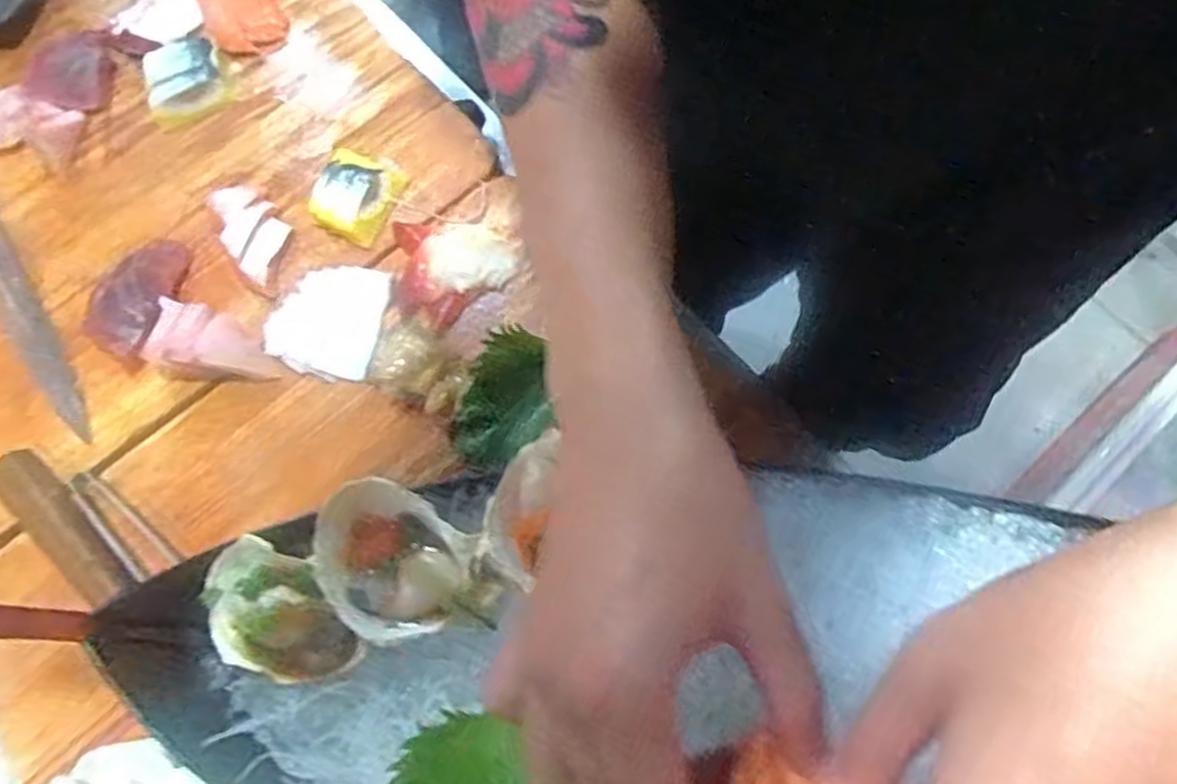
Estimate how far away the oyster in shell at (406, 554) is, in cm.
32.6
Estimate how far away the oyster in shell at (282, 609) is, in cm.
32.5
